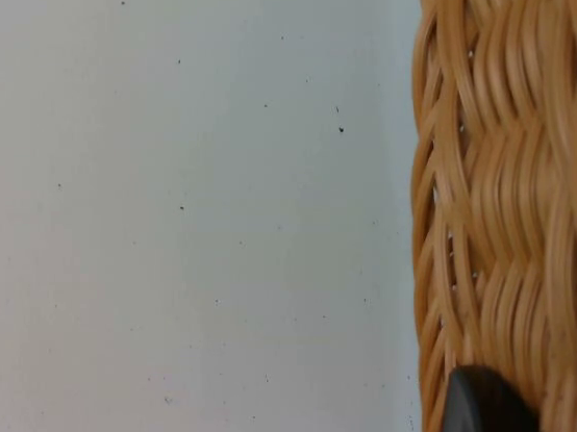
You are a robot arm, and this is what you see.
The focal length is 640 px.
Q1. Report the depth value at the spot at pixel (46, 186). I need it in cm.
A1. Approximately 25.7 centimetres.

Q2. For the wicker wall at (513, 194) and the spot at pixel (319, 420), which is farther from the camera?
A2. The spot at pixel (319, 420).

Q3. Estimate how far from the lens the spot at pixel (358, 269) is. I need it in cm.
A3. Approximately 30.5 centimetres.

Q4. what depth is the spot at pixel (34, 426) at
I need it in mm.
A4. Approximately 246 millimetres.

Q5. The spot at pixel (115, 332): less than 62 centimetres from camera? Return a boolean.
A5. True

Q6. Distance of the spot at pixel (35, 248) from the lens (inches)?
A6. Approximately 9.9 inches.

